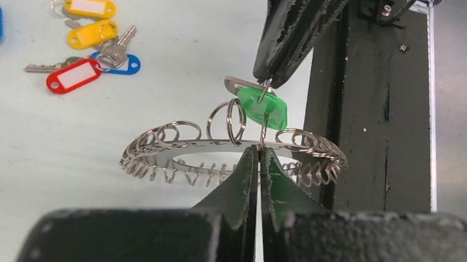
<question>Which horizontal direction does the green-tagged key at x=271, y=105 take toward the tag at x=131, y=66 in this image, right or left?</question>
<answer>left</answer>
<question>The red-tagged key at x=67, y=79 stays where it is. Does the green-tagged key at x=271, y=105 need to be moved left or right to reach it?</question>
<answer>left</answer>
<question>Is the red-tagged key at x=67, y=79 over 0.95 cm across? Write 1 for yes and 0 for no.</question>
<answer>1</answer>
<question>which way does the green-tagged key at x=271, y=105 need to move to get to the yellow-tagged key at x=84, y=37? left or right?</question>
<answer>left</answer>
